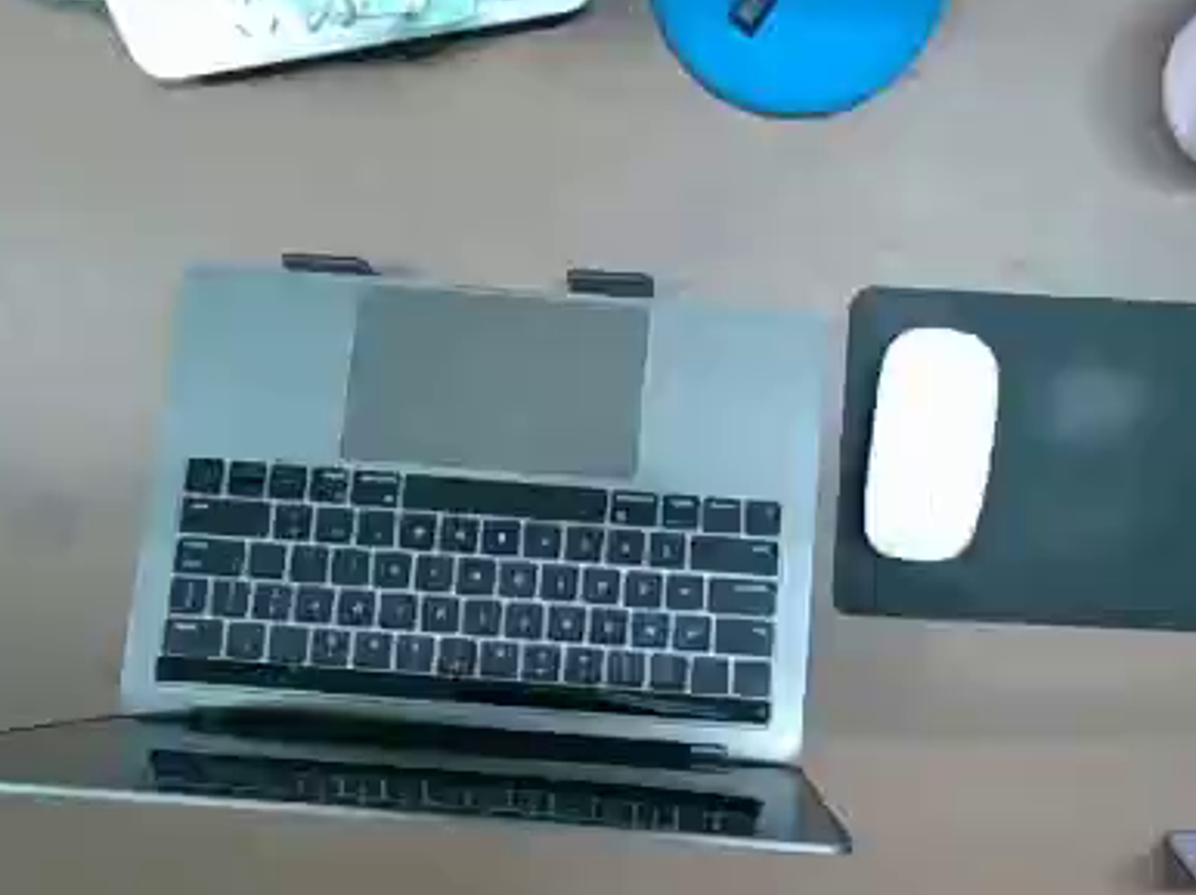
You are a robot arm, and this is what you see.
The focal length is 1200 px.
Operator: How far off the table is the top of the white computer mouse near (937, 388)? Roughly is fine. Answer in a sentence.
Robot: Measured up from the table, the highest point of the white computer mouse near (937, 388) is at 1 inch.
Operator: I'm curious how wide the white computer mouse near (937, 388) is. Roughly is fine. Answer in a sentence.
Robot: The real width of the white computer mouse near (937, 388) is roughly 2 inches.
